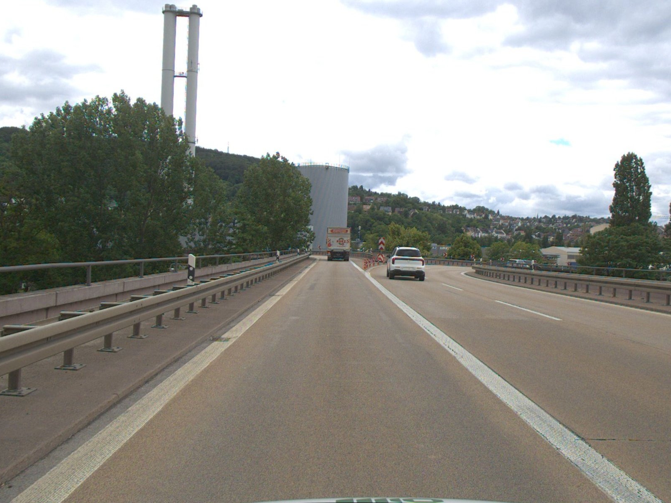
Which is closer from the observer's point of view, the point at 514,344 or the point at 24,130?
the point at 514,344

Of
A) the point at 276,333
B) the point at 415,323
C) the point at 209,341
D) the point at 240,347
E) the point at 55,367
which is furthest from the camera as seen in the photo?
the point at 415,323

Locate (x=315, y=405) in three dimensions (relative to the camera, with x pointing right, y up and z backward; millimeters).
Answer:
(-195, -1466, -6798)

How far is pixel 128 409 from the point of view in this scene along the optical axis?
250 inches

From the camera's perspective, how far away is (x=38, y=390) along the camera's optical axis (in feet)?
21.8

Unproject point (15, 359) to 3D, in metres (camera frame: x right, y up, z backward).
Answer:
(-2.59, -0.84, -5.56)

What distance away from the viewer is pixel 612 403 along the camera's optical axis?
6.91m

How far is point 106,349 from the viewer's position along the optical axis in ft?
29.6

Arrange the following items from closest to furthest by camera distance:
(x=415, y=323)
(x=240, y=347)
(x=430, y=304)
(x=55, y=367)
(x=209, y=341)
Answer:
(x=55, y=367) < (x=240, y=347) < (x=209, y=341) < (x=415, y=323) < (x=430, y=304)

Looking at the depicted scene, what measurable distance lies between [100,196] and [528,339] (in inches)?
2738

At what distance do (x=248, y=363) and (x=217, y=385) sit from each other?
1.40 meters

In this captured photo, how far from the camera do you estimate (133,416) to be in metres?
6.16

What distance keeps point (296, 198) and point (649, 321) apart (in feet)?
211

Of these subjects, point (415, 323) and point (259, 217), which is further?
point (259, 217)

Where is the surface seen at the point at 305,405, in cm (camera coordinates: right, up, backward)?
(-30, -147, -681)

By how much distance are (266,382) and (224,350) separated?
245 centimetres

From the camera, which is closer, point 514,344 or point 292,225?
point 514,344

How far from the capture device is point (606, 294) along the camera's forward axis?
26.6m

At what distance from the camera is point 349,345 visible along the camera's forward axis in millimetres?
10920

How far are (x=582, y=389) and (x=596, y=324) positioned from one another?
25.4 feet

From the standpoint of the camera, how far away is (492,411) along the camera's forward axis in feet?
21.5

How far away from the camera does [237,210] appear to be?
3084 inches

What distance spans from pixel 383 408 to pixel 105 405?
2.61 metres
